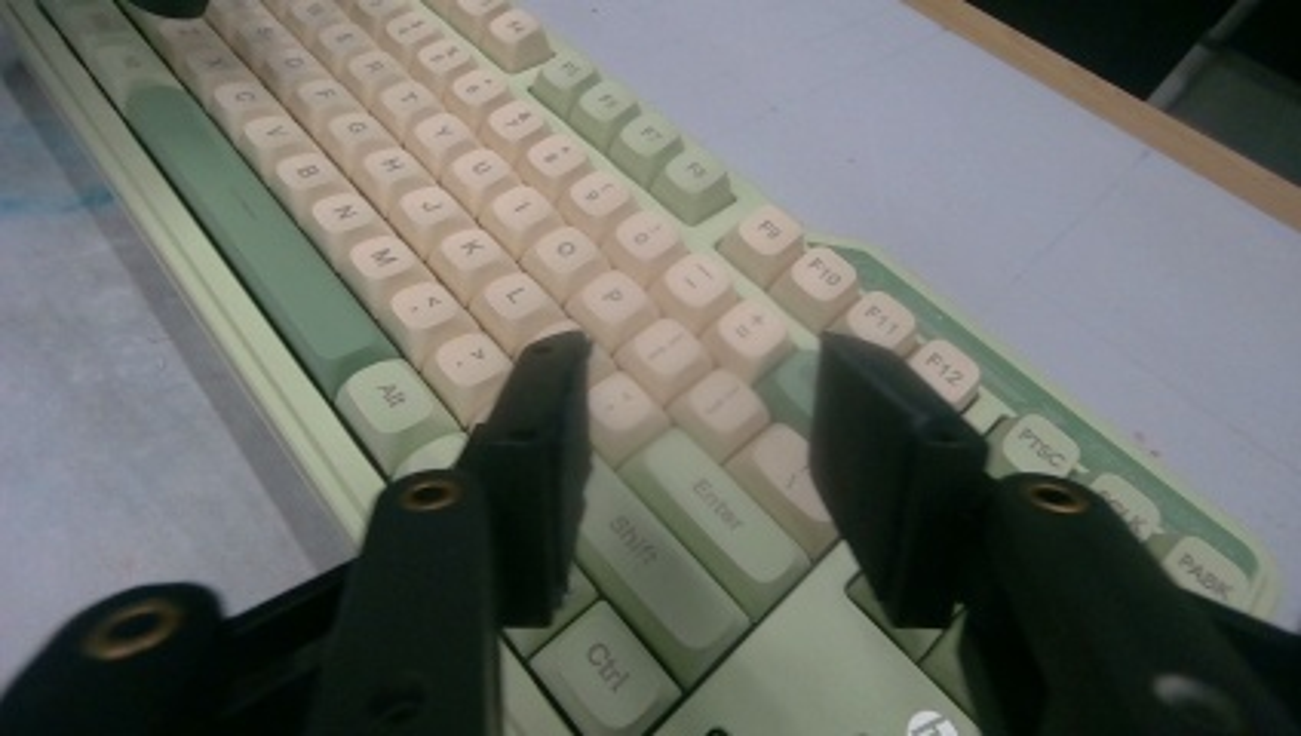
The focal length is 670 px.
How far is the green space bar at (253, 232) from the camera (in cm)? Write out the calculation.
Physical size ~ 1.7 cm
Edge pixels: (224, 255), (280, 212)
Apparent size = sqrt((280 - 224)**2 + (255 - 212)**2) = 71 px
Distance = focal length * physical size / apparent size = 670 * 1.7 / 71 = 16.0 cm
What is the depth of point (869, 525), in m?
0.085
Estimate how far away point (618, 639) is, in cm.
11.9
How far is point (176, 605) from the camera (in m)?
0.059
